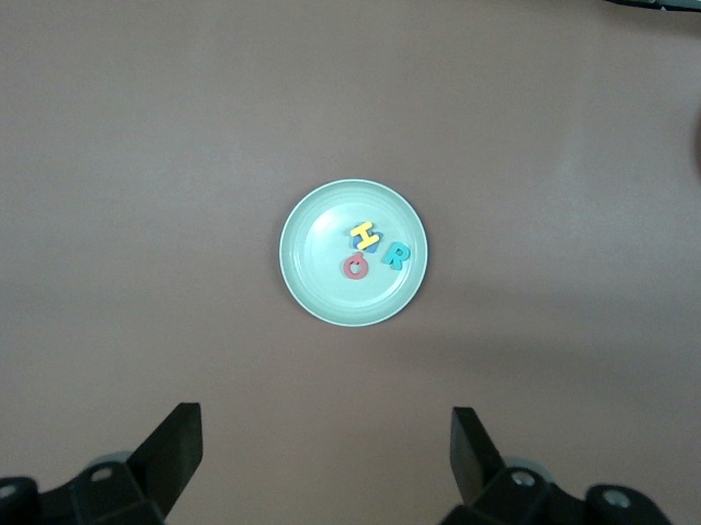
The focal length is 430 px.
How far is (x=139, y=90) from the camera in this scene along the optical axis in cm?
58.3

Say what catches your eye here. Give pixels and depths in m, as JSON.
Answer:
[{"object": "mint green plate", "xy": [318, 295], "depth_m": 0.595}, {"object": "blue letter", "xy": [370, 249], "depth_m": 0.591}]

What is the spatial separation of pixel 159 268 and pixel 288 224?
201 millimetres

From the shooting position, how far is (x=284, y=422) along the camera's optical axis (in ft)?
2.032

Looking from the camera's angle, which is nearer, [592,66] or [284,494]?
[592,66]

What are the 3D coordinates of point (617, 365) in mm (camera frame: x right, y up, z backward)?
(381, -143, -609)

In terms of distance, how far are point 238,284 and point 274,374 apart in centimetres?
14.0

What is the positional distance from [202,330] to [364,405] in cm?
25.8

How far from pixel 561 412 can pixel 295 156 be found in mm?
531

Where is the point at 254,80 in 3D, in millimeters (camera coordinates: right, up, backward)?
(-137, 257, -581)

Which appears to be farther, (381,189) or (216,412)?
(216,412)

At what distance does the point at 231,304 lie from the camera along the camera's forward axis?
606mm

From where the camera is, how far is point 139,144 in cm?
58.9

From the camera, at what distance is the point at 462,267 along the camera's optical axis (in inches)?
23.60

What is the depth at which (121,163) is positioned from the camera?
0.591 meters

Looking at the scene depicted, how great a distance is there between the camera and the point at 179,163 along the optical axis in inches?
23.26

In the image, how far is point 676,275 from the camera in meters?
0.598
